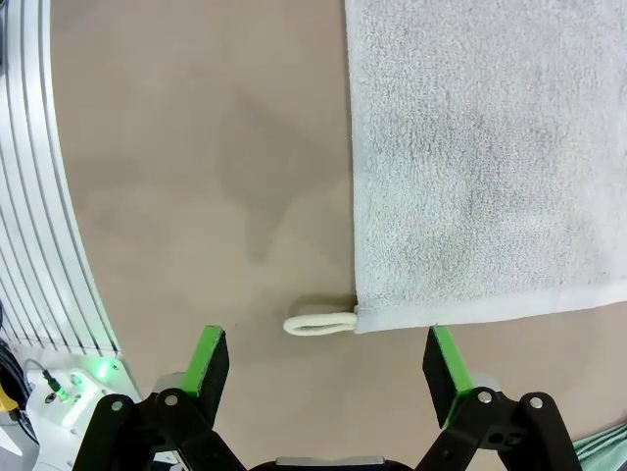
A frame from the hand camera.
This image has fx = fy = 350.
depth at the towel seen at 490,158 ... 14.6 centimeters
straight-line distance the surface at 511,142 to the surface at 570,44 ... 6.4 centimeters
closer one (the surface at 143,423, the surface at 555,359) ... the surface at 143,423
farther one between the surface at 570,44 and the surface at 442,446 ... the surface at 570,44
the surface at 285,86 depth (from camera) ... 13.7 centimeters
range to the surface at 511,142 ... 14.2 centimeters
